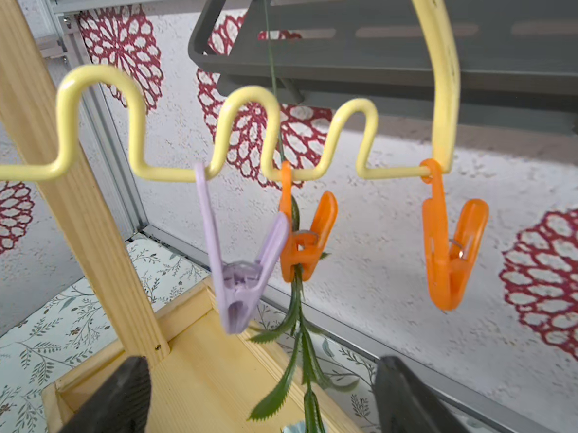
Q: Who's farther from the camera here, the spot at pixel 6,263 or the spot at pixel 486,344?
A: The spot at pixel 6,263, I'd say.
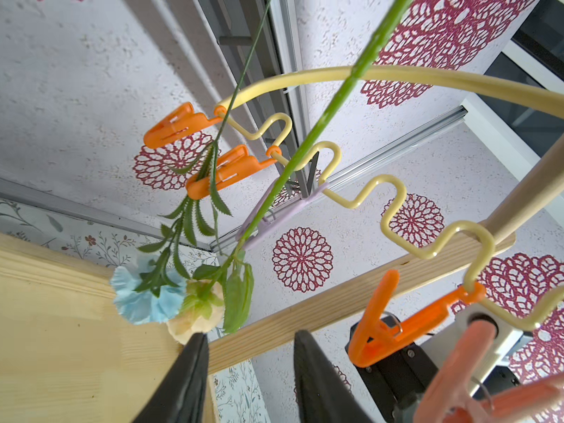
Q: Who's farther from the camera here, the spot at pixel 61,369 or the spot at pixel 170,165?
A: The spot at pixel 170,165, I'd say.
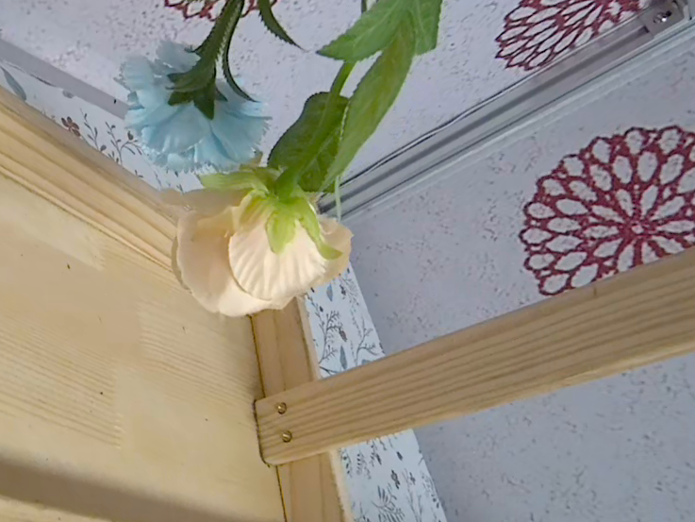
Q: Who's farther from the camera here, the light blue carnation at pixel 196,119 or the spot at pixel 262,369?
A: The spot at pixel 262,369, I'd say.
